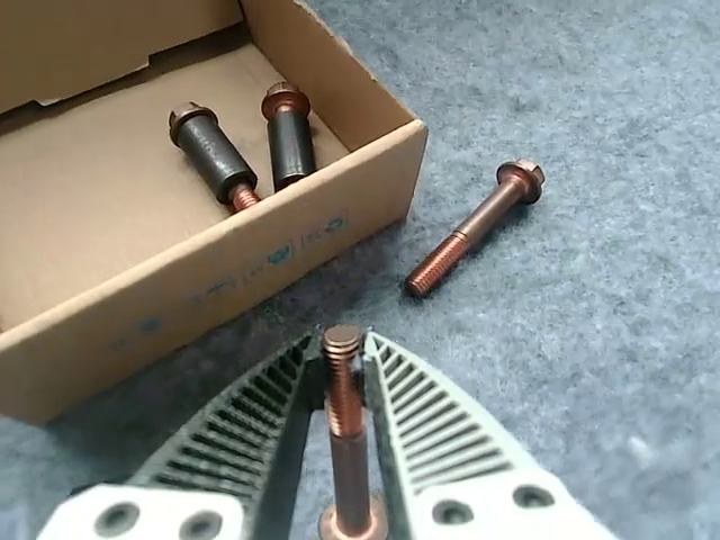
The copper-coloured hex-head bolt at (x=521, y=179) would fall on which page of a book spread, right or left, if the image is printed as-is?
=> right
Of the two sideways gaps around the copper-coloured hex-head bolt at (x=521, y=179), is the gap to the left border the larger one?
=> yes
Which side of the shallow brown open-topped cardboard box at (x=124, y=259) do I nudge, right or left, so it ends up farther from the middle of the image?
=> right
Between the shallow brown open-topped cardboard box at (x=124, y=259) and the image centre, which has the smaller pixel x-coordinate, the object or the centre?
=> the object
